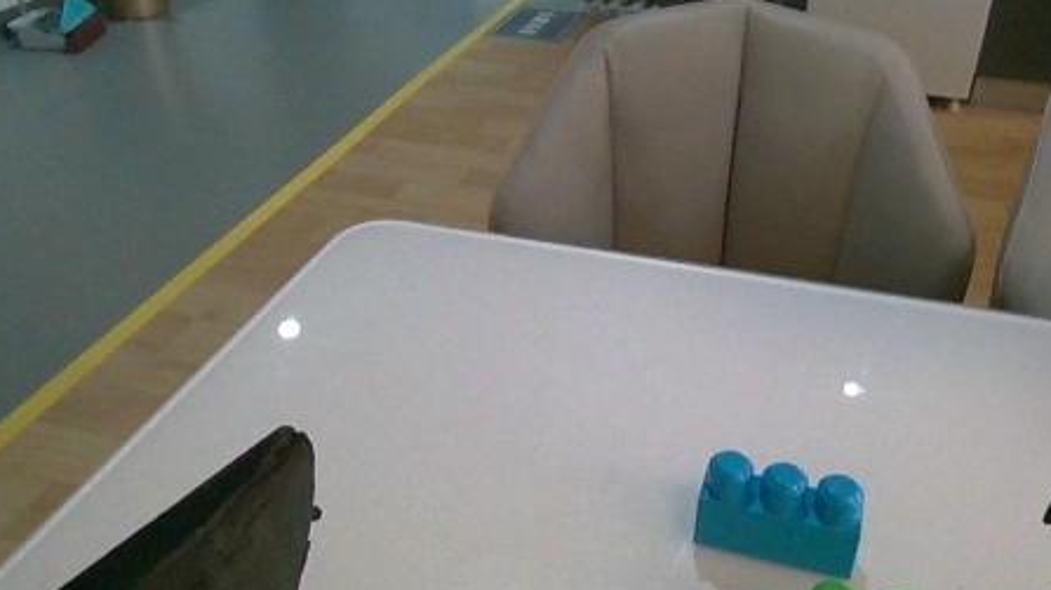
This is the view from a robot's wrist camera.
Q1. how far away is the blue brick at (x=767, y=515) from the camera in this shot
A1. 0.545 m

